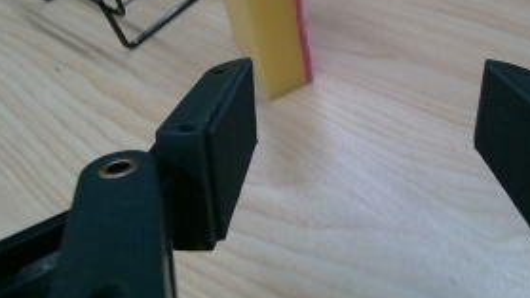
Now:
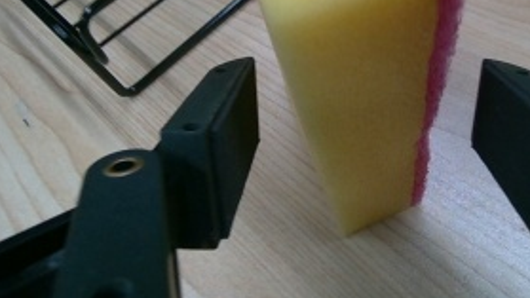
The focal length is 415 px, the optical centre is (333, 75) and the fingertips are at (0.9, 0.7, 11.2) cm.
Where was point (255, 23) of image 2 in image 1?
[213, 6]
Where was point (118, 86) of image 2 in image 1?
[124, 40]
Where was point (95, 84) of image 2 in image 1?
[104, 44]
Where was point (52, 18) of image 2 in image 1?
out of view
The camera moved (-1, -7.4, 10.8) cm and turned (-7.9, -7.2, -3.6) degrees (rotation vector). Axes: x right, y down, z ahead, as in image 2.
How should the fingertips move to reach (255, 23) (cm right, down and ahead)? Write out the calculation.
Same point in image 1: (213, 6)
Lens distortion: small
Without the rotation = (213, 6) rotated by (7.9, 7.2, 3.6) degrees = (271, -58)
Parallax in y = -58 − 23 = -81 px
Pixels from centre = -58 − 75 = -133 px
Depth = (focal length × move down − pixels from centre × move ahead) / parallax = (415 × (-7.4) − (-133) × 10.8) / (-81) = (-3071 − (-1436.4)) / (-81) = -1634.6 / (-81) = 20.2 cm
Right of the camera = (x − centre x) × depth / focal length = (255 − 333) × 20.2 / 415 = -3.8 cm
Down from the camera = (y − centre y) × depth / focal length = (23 − 75) × 20.2 / 415 = -2.5 cm
From the fingertips = (right, down, depth) − fingertips = (-3.8, -2.5, 20.2) − (0.9, 0.7, 11.2) = (-4.7, -3.2, 9.0) cm
Is that point where the fingertips would close? no
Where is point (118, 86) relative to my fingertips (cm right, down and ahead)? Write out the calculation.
Same point in image 1: (124, 40)
Lens distortion: small
Without the rotation = (124, 40) rotated by (7.9, 7.2, 3.6) degrees = (186, -26)
Parallax in y = -26 − 86 = -112 px
Pixels from centre = -26 − 75 = -101 px
Depth = (focal length × move down − pixels from centre × move ahead) / parallax = (415 × (-7.4) − (-101) × 10.8) / (-112) = (-3071 − (-1090.8)) / (-112) = -1980.2 / (-112) = 17.7 cm
Right of the camera = (x − centre x) × depth / focal length = (118 − 333) × 17.7 / 415 = -9.2 cm
Down from the camera = (y − centre y) × depth / focal length = (86 − 75) × 17.7 / 415 = 0.5 cm
From the fingertips = (right, down, depth) − fingertips = (-9.2, 0.5, 17.7) − (0.9, 0.7, 11.2) = (-10.1, -0.2, 6.5) cm
Is that point where the fingertips would close? no
